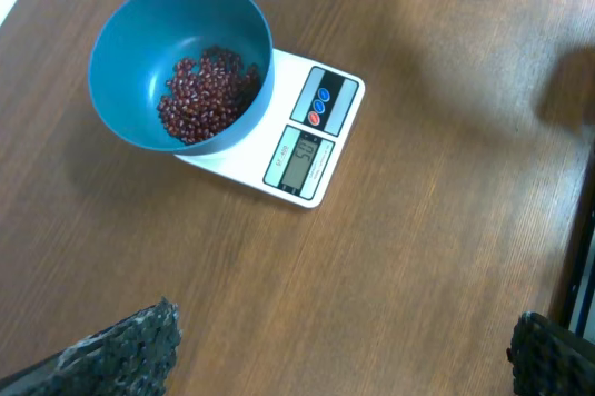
Find the left/right offset of the teal bowl at <158, 31> relative to the tips of the gripper. Use cm. 19.5 cm left.
Would the gripper still be short of the teal bowl at <158, 31> after advancing 74 cm in the direction it points? No.
How far away along the pointing direction is the white scale at <281, 160> from the gripper fingertips? Use cm. Approx. 28.4 cm.
Should the end effector go left or right so it's aligned with the white scale at <281, 160>? Left.
